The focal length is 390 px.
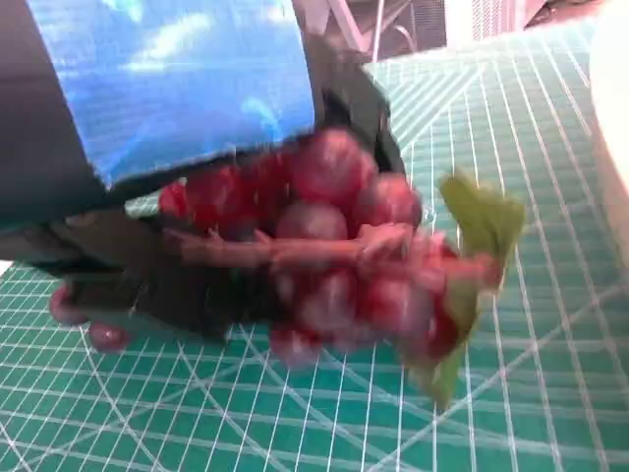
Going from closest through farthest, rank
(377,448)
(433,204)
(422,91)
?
(377,448) < (433,204) < (422,91)

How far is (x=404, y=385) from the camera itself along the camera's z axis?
0.393ft

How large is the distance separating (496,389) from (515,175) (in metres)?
0.100

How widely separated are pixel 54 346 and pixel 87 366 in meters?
0.030

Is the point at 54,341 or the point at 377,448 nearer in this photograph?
the point at 377,448

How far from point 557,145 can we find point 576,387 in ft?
0.386

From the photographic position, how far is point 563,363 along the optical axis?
11.1 centimetres

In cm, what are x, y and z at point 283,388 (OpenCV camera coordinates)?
(-1.0, 5.1, 13.1)

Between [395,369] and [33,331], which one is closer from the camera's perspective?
[395,369]

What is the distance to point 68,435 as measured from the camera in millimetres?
145

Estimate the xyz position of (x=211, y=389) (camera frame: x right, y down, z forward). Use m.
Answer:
(-0.037, 0.055, 0.140)

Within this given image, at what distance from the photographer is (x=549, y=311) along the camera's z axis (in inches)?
4.82

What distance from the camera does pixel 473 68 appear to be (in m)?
0.257

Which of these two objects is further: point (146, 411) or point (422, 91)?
point (422, 91)

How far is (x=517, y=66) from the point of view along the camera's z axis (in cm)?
24.1

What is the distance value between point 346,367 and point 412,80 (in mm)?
219

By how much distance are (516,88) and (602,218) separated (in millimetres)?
115

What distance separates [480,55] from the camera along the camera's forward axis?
269 millimetres

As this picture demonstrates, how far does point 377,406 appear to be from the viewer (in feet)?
0.386

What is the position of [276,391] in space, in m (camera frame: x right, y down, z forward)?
(-0.012, 0.052, 0.131)

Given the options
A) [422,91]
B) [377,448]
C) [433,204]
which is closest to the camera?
[377,448]

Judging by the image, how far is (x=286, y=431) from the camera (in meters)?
0.121

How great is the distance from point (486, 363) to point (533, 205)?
74mm
